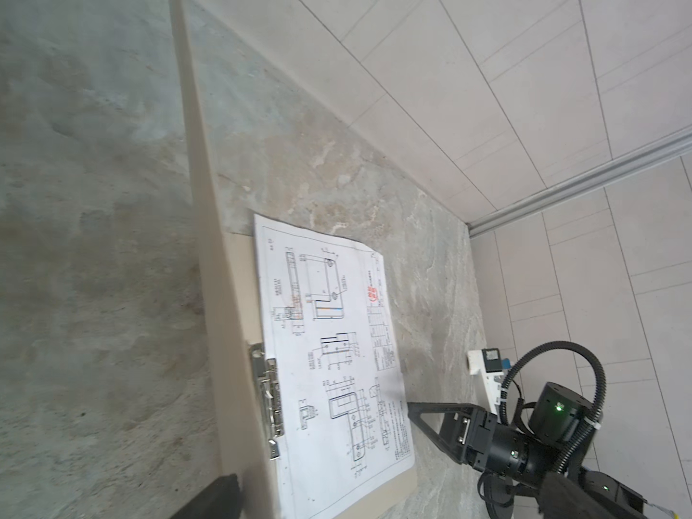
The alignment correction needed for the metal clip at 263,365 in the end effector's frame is 11.9 centimeters left and 9.7 centimeters down.
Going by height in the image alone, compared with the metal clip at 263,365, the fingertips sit lower.
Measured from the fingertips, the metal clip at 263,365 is 24.4 centimeters away.
